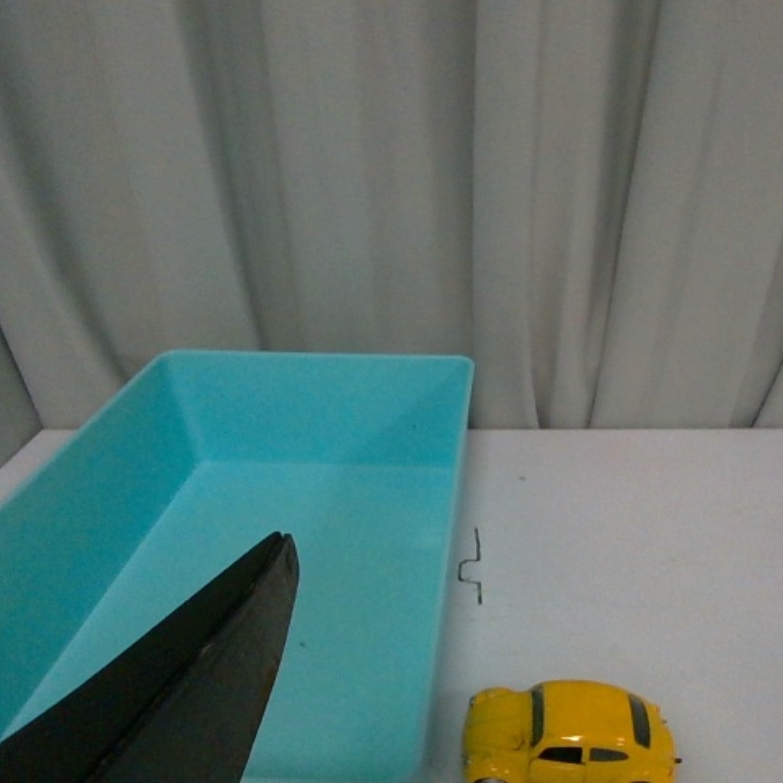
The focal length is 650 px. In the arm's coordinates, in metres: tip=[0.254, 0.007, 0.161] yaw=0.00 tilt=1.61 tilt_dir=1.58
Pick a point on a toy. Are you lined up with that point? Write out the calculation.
Toy: pixel (565, 729)
Spot straight below the gripper: below the picture
Error right in the picture ≈ 0.030 m
Error up in the picture ≈ 0.118 m
Picture right, in the arm's axes = (cos(yaw), sin(yaw)) = (cos(0.00), sin(0.00)) = (1.000, 0.000)
Picture up, in the arm's axes = (-sin(yaw), cos(yaw)) = (0.000, 1.000)
Move = error right × picture right + error up × picture up = 0.030 × (1.000, 0.000) + 0.118 × (0.000, 1.000) = (0.030, 0.118) m
Goal = tip + move = (0.254, 0.007) + (0.030, 0.118) = (0.284, 0.125) m
Length of the move = √(0.030² + 0.118²) = 0.122 m
Lined up (within 0.02 m)? 0.122 ≥ 0.02, so no
